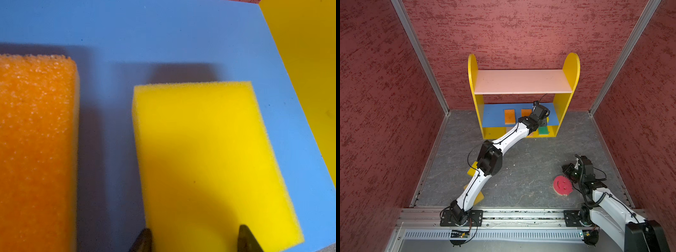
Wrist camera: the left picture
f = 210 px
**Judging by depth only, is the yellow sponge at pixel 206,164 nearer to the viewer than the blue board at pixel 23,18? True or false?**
True

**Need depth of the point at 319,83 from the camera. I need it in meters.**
That's 0.148 m.

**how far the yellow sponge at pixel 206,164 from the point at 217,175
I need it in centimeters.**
Straight line: 0.8 cm.

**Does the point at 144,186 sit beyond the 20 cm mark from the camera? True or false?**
False

